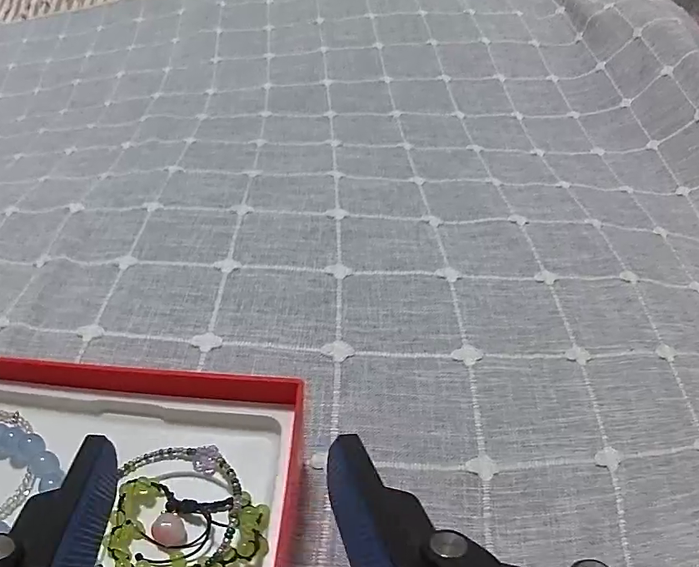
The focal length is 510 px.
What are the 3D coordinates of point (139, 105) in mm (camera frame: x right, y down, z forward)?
(-252, -229, 575)

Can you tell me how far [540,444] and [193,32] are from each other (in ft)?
2.295

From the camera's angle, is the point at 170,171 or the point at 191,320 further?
the point at 170,171

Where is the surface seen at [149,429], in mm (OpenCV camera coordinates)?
(-78, 59, 187)

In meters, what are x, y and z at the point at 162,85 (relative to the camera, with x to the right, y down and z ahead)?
(-0.236, -0.269, 0.610)

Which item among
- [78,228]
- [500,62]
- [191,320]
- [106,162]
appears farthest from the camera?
[500,62]

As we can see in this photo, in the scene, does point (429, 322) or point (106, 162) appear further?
point (106, 162)

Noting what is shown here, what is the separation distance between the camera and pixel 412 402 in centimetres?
25.3

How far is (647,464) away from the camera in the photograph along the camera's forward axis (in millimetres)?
223

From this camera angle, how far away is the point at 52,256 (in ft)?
1.097

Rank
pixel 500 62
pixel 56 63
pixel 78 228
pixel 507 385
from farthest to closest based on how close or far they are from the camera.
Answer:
pixel 56 63
pixel 500 62
pixel 78 228
pixel 507 385

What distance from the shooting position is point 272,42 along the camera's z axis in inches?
25.30

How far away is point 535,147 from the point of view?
49.8cm

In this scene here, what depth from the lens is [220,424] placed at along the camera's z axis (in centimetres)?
19.0

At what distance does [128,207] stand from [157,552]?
30.8 centimetres

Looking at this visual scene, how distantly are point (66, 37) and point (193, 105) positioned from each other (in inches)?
14.20

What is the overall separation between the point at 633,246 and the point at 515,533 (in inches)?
10.55

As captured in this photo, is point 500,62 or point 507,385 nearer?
point 507,385

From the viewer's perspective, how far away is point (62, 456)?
17.3cm

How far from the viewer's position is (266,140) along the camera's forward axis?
498mm

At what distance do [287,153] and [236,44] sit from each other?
286 mm

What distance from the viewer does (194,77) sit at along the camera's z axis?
2.025ft

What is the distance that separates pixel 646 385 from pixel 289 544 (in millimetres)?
227
